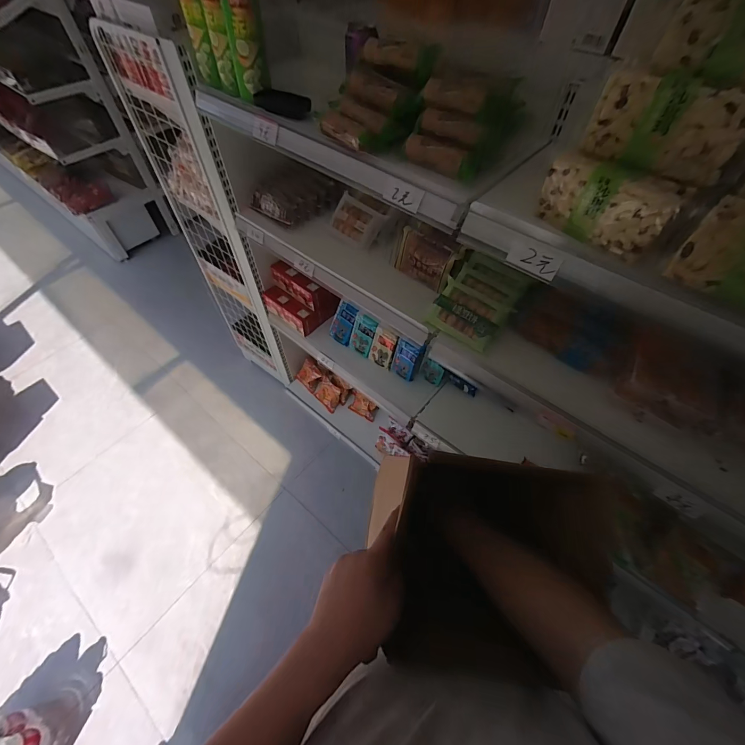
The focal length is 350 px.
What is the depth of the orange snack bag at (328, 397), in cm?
168.3
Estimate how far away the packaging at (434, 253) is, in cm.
82.2
